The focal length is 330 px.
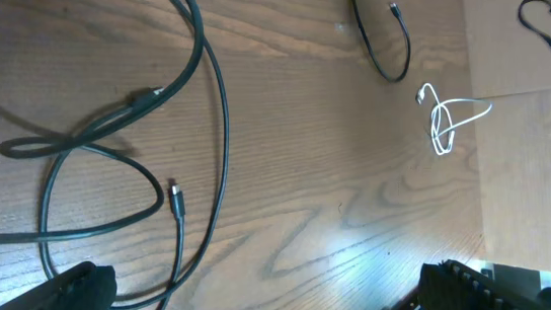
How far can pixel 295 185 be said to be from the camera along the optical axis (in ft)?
1.224

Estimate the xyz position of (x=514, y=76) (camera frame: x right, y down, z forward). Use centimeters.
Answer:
(52.1, -17.2, 73.3)

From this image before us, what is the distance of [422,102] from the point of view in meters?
0.606

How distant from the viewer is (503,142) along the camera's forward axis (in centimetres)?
77.2

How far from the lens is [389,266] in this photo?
511mm

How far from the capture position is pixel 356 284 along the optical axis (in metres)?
0.448

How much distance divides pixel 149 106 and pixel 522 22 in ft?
2.620

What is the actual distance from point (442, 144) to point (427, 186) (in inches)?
4.26

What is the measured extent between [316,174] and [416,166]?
0.891 feet

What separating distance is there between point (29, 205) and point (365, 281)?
0.411 metres

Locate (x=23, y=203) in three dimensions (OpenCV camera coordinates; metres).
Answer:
(-0.161, 0.031, 0.202)

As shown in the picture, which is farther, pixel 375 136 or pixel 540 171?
pixel 540 171

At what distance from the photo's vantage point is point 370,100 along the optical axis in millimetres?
485

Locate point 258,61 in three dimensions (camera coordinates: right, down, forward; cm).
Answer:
(-1.8, -9.7, 33.9)

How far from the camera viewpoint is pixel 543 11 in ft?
2.226

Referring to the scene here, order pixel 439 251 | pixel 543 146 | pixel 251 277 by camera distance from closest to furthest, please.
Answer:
pixel 251 277, pixel 439 251, pixel 543 146

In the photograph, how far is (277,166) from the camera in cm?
35.4

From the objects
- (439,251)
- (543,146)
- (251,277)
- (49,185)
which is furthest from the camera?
(543,146)

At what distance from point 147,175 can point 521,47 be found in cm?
81.2

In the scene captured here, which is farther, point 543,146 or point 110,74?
point 543,146

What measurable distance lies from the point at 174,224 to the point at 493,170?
31.39 inches

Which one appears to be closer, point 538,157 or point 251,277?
point 251,277

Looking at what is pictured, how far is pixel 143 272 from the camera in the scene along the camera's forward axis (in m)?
0.254
